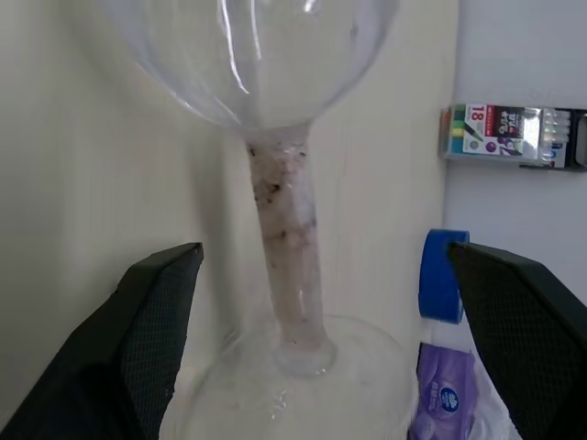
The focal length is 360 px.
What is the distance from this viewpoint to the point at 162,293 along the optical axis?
0.073 meters

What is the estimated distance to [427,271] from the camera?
422 millimetres

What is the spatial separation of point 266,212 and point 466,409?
0.422 m

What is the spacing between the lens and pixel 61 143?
7.8 centimetres

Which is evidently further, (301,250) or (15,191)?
(301,250)

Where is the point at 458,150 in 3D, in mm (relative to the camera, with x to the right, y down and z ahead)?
(221, -92, 470)

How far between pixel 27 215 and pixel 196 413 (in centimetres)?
8.0

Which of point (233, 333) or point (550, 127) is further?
point (550, 127)

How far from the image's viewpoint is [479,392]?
16.99 inches

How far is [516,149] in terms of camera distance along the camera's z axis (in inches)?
18.26

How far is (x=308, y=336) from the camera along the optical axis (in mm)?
127

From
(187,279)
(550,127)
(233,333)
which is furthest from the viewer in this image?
(550,127)

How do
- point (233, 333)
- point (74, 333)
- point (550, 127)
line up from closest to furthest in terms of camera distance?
point (74, 333) < point (233, 333) < point (550, 127)

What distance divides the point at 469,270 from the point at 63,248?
0.314ft

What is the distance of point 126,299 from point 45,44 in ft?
0.180

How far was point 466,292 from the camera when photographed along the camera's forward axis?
92 millimetres

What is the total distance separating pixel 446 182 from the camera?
0.558 meters

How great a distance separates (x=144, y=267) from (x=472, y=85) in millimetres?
619

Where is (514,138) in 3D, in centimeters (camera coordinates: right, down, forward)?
(29.1, -10.7, 46.4)

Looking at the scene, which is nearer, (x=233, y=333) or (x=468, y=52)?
(x=233, y=333)

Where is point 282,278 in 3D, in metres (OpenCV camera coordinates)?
(-0.002, 0.016, 0.106)

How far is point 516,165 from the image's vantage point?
514 mm
